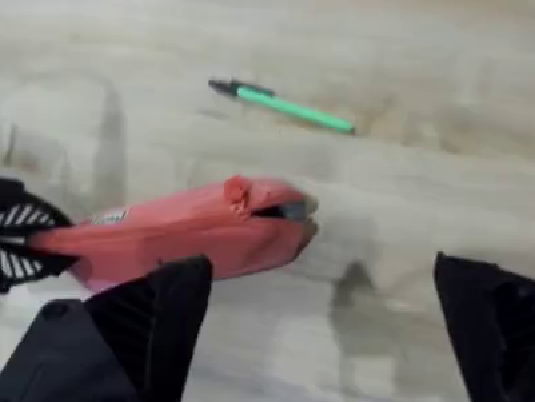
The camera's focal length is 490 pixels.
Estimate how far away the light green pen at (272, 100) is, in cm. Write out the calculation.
Actual size ≈ 14.5 cm
Endpoints: (211, 80), (352, 126)
Apparent size = √((352 - 211)² + (126 - 80)²) = 148 px
Distance = focal length × actual size / apparent size = 490 × 14.5 / 148 = 48.0 cm
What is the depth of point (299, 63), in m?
0.460
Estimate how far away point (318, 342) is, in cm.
43.1
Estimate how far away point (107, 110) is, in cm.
49.1
